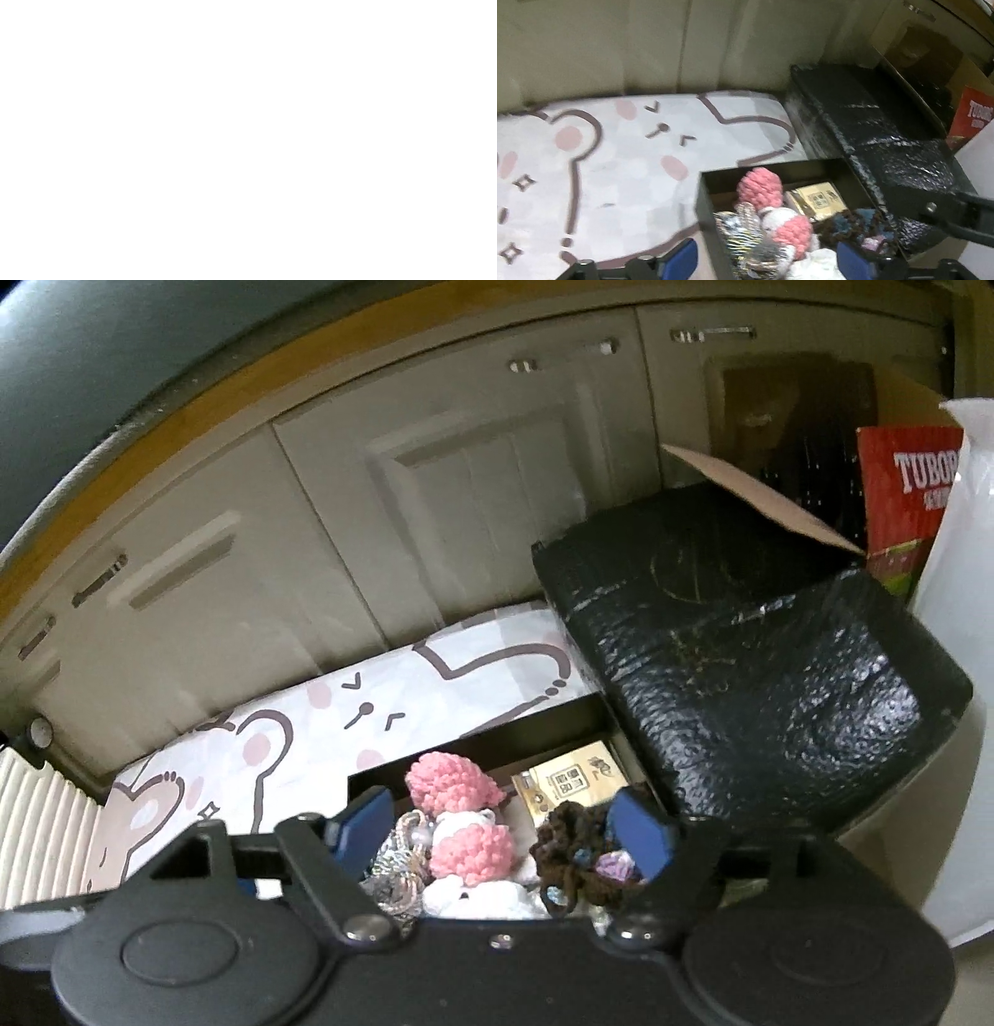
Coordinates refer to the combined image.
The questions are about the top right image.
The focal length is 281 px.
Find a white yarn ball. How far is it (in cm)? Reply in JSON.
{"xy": [819, 276], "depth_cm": 23.9}
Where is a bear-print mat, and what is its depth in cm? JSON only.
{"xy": [580, 159], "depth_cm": 31.6}
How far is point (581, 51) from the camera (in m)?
0.312
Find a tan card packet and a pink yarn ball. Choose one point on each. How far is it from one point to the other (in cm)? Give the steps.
Tan card packet: pixel (817, 201), depth ≈ 36.0 cm
Pink yarn ball: pixel (760, 185), depth ≈ 29.9 cm
Gap across the image ≈ 7.5 cm
Depth gap = 36.0 − 29.9 = 6.1 cm
Distance = √(gap across the image² + depth gap²) = √(7.5² + 6.1²) = 9.7 cm
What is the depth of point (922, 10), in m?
0.439
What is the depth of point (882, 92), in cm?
47.3
